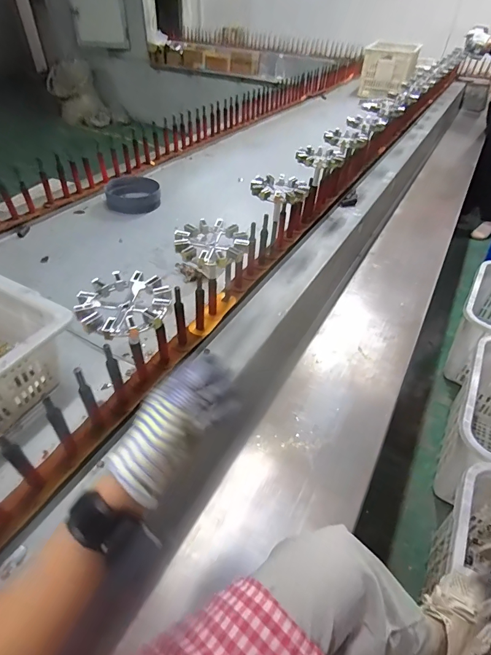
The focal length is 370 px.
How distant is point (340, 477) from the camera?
713 millimetres

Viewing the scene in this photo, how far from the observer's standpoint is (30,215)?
1.02 meters

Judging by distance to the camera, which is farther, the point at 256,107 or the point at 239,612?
the point at 256,107

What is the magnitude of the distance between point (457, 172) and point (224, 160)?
1513 millimetres

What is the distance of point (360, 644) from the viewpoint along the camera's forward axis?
478 mm

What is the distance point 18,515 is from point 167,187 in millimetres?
1009

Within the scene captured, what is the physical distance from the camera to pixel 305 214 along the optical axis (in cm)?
102.9

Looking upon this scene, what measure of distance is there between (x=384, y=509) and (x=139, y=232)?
123.4 cm

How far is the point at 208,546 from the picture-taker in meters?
0.62

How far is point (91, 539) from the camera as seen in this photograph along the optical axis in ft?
1.04

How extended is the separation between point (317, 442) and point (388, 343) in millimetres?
376

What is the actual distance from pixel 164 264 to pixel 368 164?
935 millimetres

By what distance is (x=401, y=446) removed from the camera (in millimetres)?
1443

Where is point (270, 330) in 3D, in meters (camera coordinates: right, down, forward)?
(0.051, 0.006, 0.751)

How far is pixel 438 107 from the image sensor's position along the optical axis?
6.745 ft

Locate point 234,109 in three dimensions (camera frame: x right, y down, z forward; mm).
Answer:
(-49, -940, 1585)

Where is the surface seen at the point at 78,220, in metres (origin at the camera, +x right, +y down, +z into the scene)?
(-0.475, -0.304, 1.046)

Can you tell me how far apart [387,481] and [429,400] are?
460mm

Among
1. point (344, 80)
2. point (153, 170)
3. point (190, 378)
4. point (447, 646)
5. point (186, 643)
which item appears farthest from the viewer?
point (344, 80)

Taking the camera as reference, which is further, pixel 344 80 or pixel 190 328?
pixel 344 80

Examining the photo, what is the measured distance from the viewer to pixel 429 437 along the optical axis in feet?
4.83

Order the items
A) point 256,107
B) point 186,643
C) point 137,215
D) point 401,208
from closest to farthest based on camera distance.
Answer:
point 186,643 < point 137,215 < point 401,208 < point 256,107

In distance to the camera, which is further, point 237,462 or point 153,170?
point 153,170
